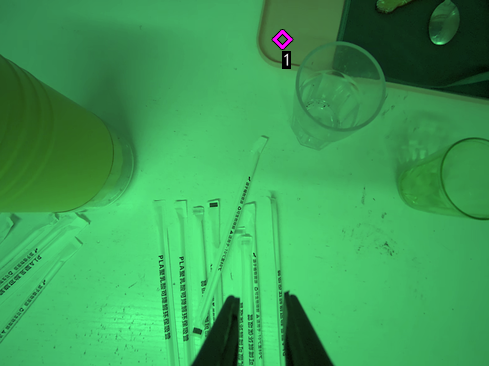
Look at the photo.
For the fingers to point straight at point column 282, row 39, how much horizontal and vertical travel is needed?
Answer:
3.0 cm right and 12.7 cm up should do it.
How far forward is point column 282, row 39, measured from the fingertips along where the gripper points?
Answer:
Roughly 29.0 cm.
